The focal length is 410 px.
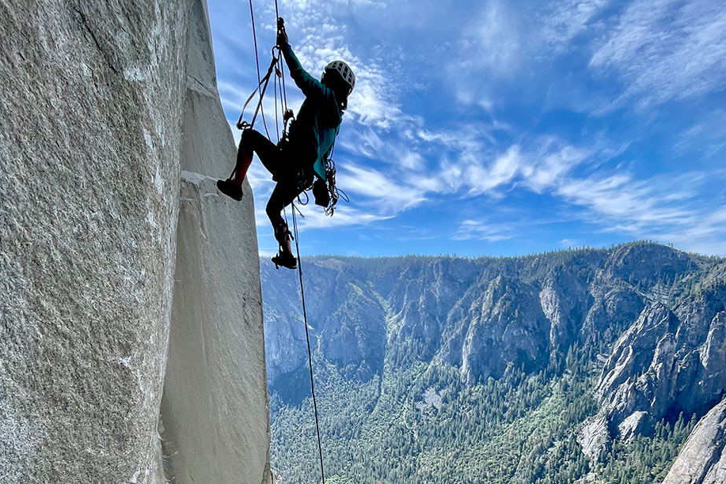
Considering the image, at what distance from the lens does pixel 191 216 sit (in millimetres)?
5354

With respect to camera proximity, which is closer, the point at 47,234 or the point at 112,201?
the point at 47,234

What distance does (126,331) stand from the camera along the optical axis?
306 centimetres

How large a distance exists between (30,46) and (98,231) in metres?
1.14

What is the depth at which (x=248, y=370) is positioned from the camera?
19.1ft

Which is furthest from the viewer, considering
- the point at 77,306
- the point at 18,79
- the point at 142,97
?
the point at 142,97

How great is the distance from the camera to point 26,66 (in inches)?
90.4

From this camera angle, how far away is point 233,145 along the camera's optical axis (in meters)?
6.43

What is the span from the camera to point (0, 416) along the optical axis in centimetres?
223

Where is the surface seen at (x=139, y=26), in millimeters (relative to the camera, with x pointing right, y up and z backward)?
(-1669, 1610, -3088)

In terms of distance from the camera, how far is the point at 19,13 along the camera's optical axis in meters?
2.23

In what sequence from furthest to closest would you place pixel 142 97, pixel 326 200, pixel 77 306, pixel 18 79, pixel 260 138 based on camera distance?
pixel 326 200, pixel 260 138, pixel 142 97, pixel 77 306, pixel 18 79

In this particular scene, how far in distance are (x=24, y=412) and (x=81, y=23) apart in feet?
7.76

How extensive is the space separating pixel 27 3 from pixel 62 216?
118 cm

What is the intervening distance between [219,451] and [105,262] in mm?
3448

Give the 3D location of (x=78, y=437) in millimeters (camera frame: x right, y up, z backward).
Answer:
(-1842, -1267, -2713)

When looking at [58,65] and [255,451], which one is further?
[255,451]

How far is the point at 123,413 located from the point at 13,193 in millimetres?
1704

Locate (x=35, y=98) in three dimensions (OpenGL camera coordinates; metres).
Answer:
(-1.86, 0.82, -2.36)

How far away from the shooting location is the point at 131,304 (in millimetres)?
3111

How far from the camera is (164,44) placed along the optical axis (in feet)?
11.7

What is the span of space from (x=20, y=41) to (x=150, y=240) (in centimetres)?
156
